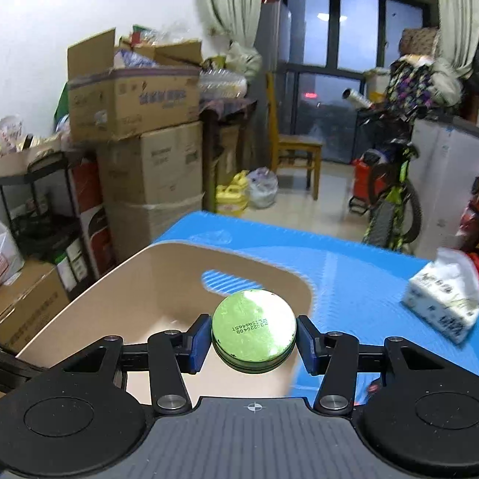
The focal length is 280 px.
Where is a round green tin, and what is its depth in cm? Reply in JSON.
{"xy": [254, 328], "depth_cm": 12.2}
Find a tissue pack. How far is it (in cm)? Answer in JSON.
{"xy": [444, 299], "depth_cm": 35.4}
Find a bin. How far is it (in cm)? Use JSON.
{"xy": [138, 291], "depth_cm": 31.3}
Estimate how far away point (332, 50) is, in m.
2.28
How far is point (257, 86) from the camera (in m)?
1.72
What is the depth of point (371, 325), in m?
0.38
